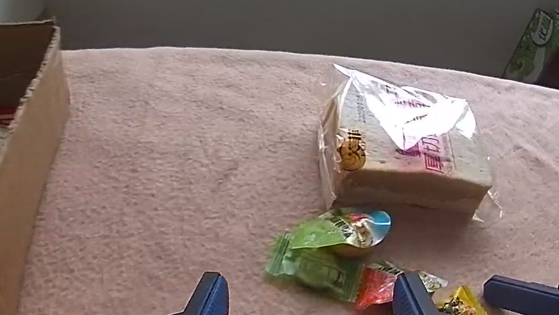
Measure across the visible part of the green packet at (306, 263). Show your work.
Real size: about 4.8 cm
Opposite edges: (271, 251), (359, 282)
Size in pixels = sqrt((359 - 271)^2 + (282 - 251)^2) = 93 px
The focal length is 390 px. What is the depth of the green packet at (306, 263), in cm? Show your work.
Depth = focal length * real size / size in pixels = 390 * 4.8 / 93 = 20.1 cm
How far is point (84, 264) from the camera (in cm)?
16.5
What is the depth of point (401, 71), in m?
0.357
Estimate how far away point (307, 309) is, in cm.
17.9
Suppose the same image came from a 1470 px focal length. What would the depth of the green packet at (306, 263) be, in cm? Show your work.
Depth = focal length * real size / size in pixels = 1470 * 4.8 / 93 = 75.9 cm
